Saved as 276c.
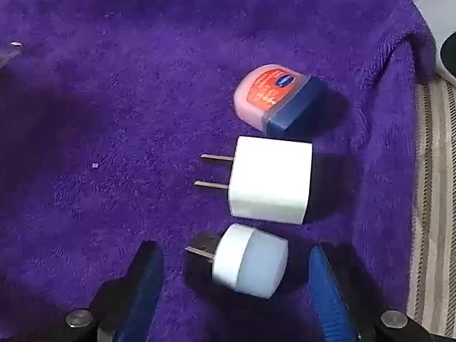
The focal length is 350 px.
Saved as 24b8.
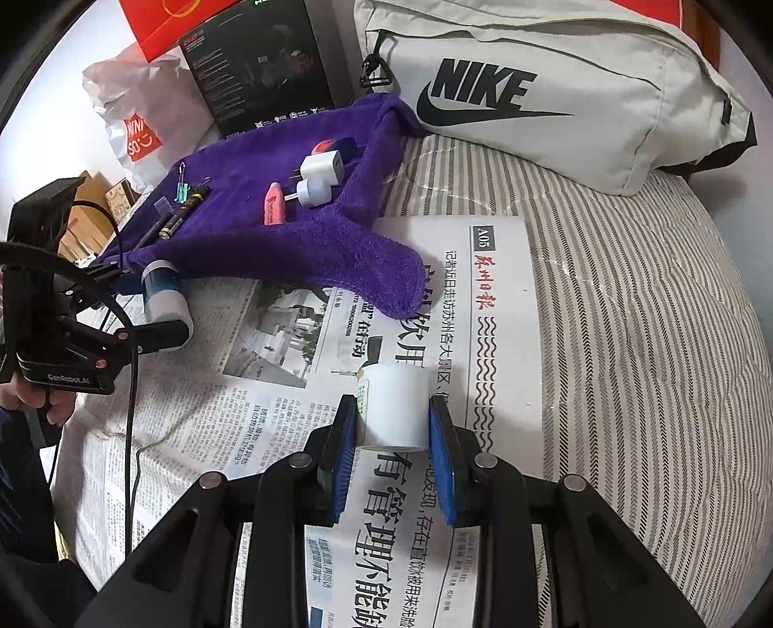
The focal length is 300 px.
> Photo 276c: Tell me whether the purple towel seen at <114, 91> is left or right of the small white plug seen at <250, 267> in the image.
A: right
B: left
B
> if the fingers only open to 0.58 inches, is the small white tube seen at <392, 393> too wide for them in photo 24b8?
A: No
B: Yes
B
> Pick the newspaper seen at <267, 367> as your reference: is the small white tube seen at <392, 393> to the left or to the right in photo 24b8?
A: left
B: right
B
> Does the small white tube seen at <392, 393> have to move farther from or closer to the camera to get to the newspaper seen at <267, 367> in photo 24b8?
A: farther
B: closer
A
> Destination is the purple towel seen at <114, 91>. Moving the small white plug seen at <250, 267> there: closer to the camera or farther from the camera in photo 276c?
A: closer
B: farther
B
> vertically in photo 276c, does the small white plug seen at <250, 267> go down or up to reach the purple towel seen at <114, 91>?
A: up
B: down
A
